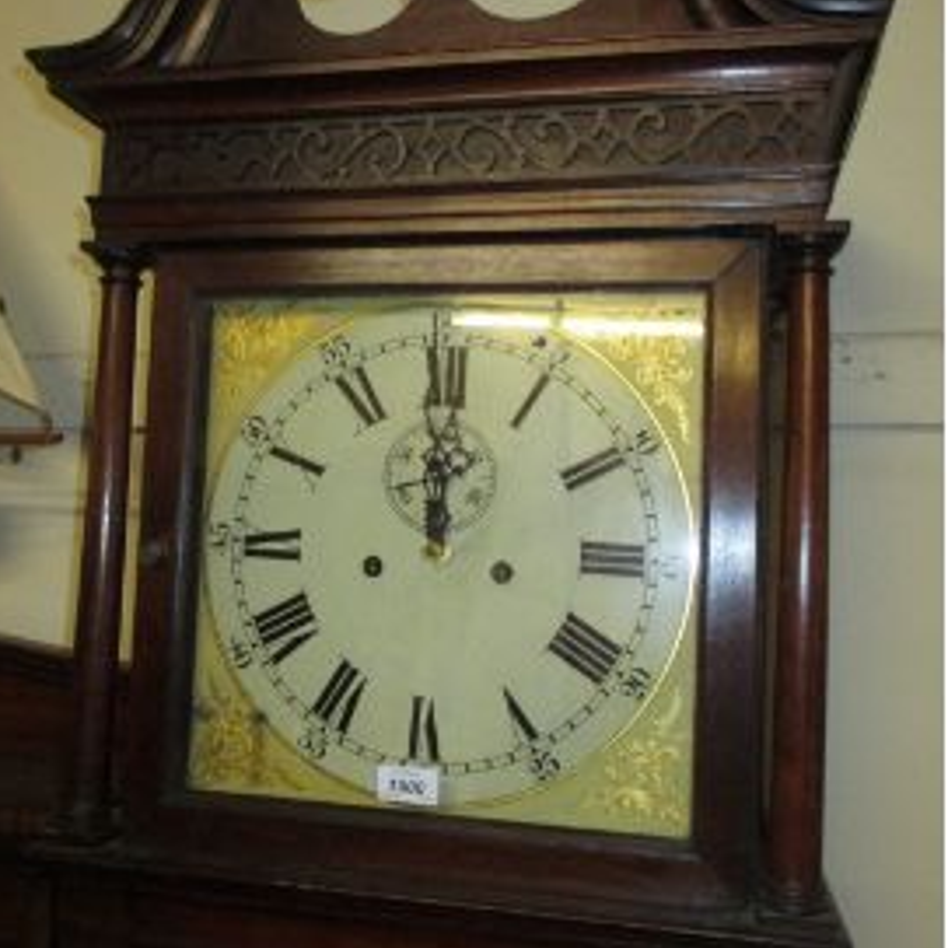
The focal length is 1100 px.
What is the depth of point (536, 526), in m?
0.714
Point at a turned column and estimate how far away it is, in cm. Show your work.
Position in the image: (802, 589)
Endpoints: (795, 911), (809, 232)
Span in the image = √((809 - 795)² + (911 - 232)²) = 679 px
Real span ≈ 41.5 cm
Distance = focal length × real span / span in the image = 1100 × 41.5 / 679 = 67.2 cm
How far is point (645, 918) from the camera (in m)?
0.648
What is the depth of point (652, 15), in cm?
70.1
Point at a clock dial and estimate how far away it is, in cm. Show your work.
Position in the image: (449, 547)
Endpoints: (372, 795), (491, 306)
Span in the image = √((491 - 372)² + (795 - 306)²) = 503 px
Real span ≈ 33.2 cm
Distance = focal length × real span / span in the image = 1100 × 33.2 / 503 = 72.6 cm
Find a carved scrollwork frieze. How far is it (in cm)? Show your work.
Position in the image: (477, 145)
Endpoints: (106, 166), (820, 131)
Span in the image = √((820 - 106)² + (166 - 131)²) = 715 px
Real span ≈ 46.1 cm
Distance = focal length × real span / span in the image = 1100 × 46.1 / 715 = 70.9 cm
